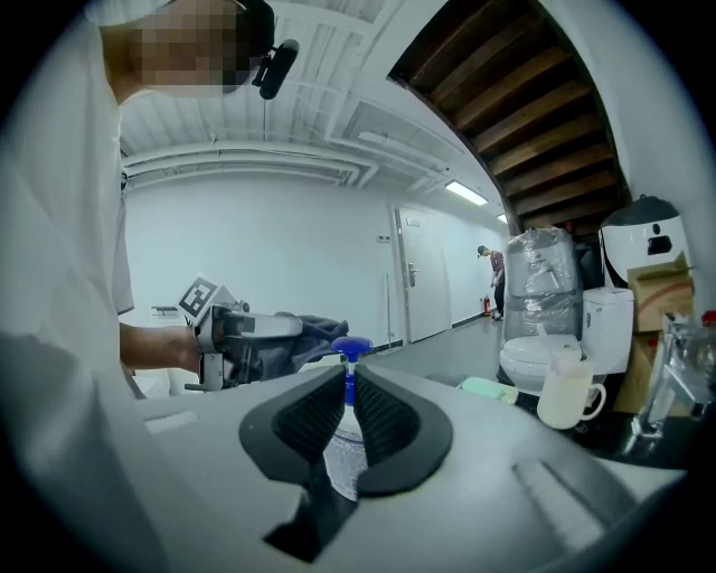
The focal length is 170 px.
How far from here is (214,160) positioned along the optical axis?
1.192 m

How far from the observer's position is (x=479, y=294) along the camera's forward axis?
3.002 m

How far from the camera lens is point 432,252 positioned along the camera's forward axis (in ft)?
8.287

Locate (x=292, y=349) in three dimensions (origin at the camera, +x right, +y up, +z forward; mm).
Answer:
(-77, -85, 198)

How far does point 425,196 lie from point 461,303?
79.18 inches

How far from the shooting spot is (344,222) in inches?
79.85

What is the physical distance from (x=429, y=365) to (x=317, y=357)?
183.5 cm

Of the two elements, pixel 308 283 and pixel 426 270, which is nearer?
pixel 308 283

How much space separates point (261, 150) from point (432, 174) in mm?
2114

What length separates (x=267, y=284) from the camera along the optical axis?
163.8cm

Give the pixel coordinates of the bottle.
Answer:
[341, 448]

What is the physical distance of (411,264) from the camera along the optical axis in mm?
2320

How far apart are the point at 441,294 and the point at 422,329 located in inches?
26.24

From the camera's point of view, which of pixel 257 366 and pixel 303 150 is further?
pixel 303 150

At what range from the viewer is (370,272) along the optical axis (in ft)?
6.863

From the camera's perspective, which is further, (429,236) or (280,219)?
(429,236)

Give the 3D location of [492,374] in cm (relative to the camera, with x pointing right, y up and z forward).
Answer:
(130.0, -86.2, 120.4)

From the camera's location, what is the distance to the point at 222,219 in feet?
4.898
